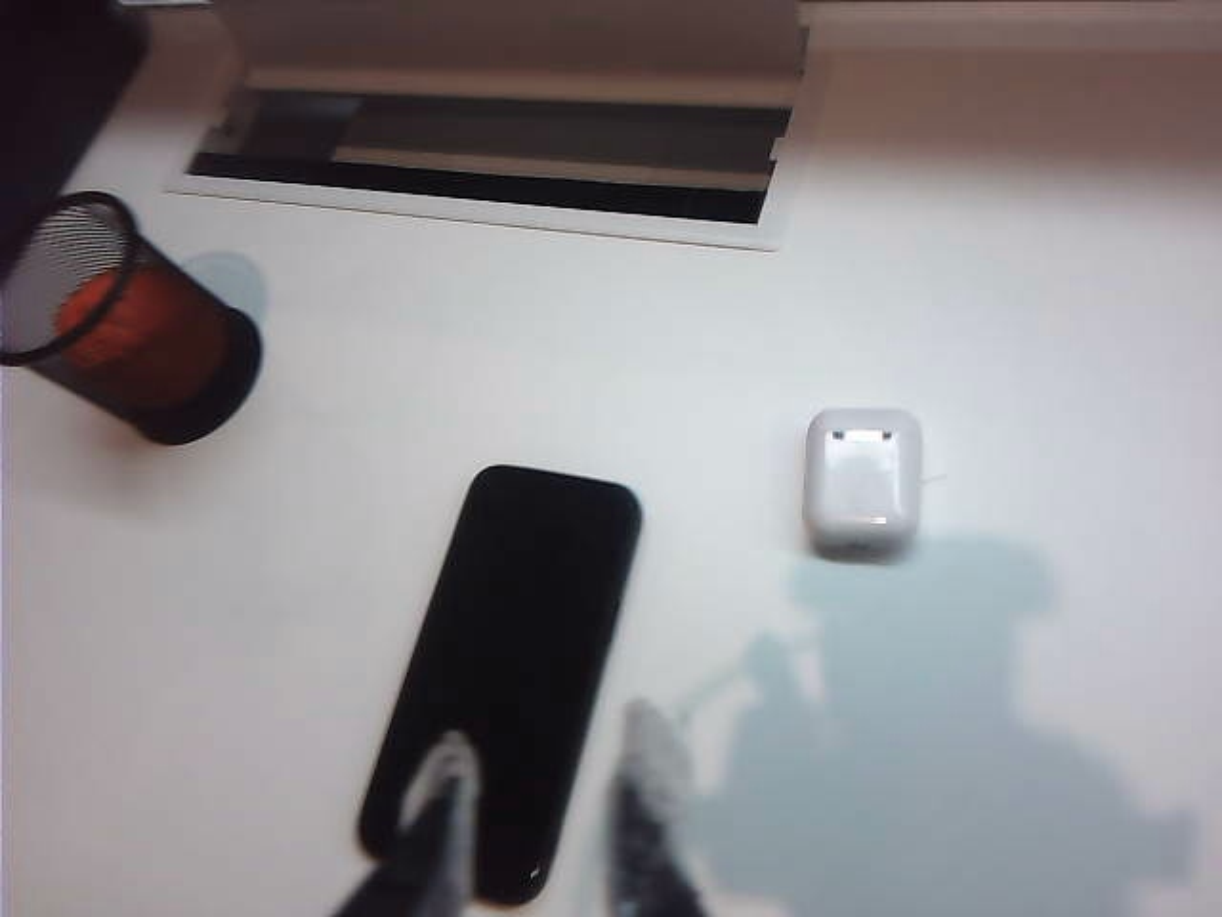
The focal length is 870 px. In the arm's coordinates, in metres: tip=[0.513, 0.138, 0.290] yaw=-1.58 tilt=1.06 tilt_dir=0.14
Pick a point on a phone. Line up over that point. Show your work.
Phone: at (520, 621)
Going straight down, the gripper lands at: (785, 882)
Gap right in the image ≈ -0.100 m
Gap up in the image ≈ 0.094 m
Image right, in the arm's axes = (cos(yaw), sin(yaw)) = (cos(-1.58), sin(-1.58)) = (-0.009, -1.000)
Image up, in the arm's axes = (-sin(yaw), cos(yaw)) = (1.000, -0.009)
Move = gap right × image right + gap up × image up = -0.100 × (-0.009, -1.000) + 0.094 × (1.000, -0.009) = (0.095, 0.099) m
Target = tip + move = (0.513, 0.138) + (0.095, 0.099) = (0.608, 0.237) m
Distance to move = √(0.095² + 0.099²) = 0.137 m
Lined up before moving (within 0.02 m)? 0.137 ≥ 0.02, so no
